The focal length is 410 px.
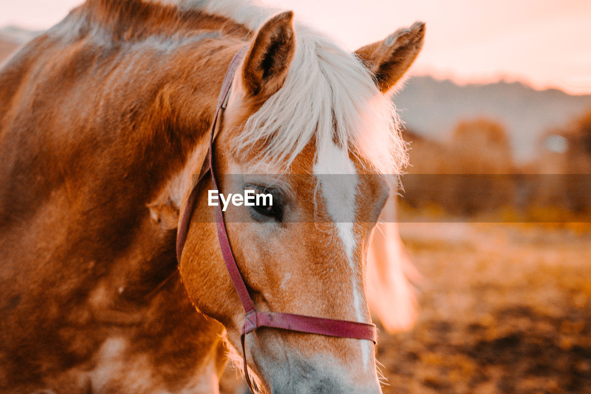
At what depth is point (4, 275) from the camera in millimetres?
1711

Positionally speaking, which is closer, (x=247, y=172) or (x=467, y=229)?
(x=247, y=172)

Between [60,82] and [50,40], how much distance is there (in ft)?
1.09

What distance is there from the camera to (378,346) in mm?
4815

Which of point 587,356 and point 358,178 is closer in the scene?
point 358,178

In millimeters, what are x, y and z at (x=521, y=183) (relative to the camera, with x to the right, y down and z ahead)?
(11237, -663, 20754)

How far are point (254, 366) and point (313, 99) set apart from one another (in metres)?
0.86

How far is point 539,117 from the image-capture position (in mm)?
34810

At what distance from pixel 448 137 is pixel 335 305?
2311cm

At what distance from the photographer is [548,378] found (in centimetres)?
413

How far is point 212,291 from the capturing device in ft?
4.56

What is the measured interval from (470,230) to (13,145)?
1602 cm

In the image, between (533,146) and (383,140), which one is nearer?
(383,140)

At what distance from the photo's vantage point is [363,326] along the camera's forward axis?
116cm

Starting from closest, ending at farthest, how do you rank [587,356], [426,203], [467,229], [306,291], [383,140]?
[306,291]
[383,140]
[587,356]
[467,229]
[426,203]

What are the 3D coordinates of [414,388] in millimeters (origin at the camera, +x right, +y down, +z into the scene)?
(1116, 1791, 3889)

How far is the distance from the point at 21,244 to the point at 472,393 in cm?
389

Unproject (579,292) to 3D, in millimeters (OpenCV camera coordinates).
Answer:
(4637, 1550, 6822)

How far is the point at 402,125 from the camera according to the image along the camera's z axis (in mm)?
1659

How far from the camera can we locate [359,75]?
54.7 inches

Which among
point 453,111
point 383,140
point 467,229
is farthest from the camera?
point 453,111

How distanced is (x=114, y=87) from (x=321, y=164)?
38.4 inches

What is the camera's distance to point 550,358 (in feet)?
14.7
